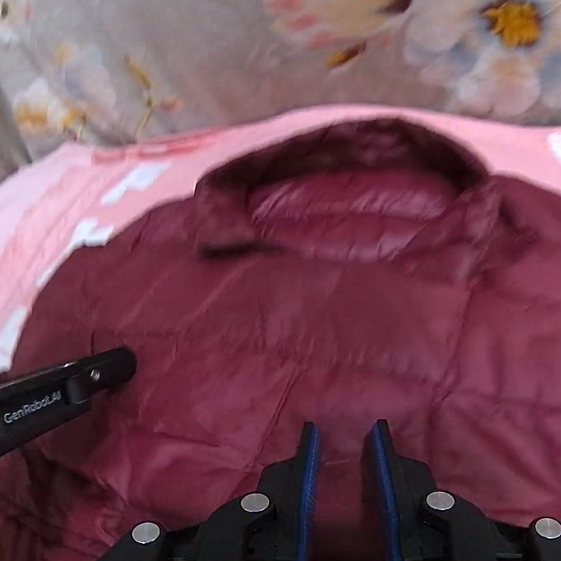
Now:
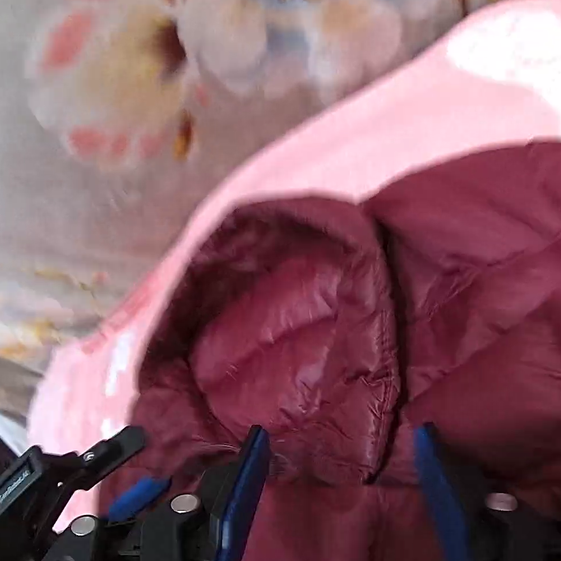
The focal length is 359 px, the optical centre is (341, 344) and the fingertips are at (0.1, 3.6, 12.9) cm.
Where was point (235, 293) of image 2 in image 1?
[335, 169]
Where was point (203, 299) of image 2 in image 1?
[307, 157]
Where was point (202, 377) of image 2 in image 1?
[266, 209]
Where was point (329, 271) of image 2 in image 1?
[432, 196]
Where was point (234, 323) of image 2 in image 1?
[324, 187]
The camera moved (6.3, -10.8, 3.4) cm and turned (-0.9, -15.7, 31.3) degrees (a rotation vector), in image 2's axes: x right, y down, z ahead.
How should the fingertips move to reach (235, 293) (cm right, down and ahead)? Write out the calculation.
Same point in image 1: (335, 169)
Lens distortion: too large to triangulate
Depth by eye: about 23.2 cm
Right of the camera: about -7.1 cm
Down from the camera: about -3.5 cm
From the fingertips = (right, down, depth) - fingertips = (-7.1, -3.5, 23.2) - (0.1, 3.6, 12.9) = (-7.2, -7.1, 10.3) cm
If I closed now, would that point be between the fingertips? no
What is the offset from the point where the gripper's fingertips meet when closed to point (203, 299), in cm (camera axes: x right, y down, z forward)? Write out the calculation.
Same point in image 1: (307, 157)
Lens distortion: too large to triangulate
Depth by eye: about 23.9 cm
Right of the camera: about -9.8 cm
Down from the camera: about -3.2 cm
From the fingertips = (right, down, depth) - fingertips = (-9.8, -3.2, 23.9) - (0.1, 3.6, 12.9) = (-9.9, -6.8, 11.0) cm
If I closed now, would that point be between the fingertips? no
